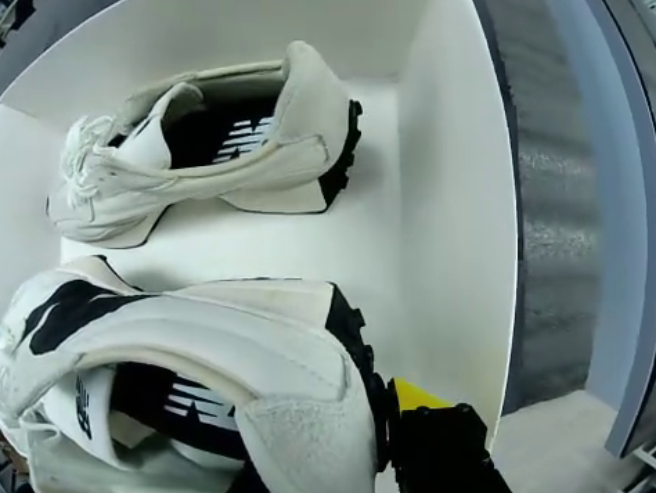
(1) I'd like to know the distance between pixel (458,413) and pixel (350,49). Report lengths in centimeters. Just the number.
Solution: 22.7
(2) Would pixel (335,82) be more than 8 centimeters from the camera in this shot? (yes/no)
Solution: Yes
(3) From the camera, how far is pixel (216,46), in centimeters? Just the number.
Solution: 16.4
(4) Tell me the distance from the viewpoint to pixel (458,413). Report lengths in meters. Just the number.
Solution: 0.074
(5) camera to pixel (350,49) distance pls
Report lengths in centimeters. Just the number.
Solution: 18.1
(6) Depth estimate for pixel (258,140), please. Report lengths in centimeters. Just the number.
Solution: 18.7
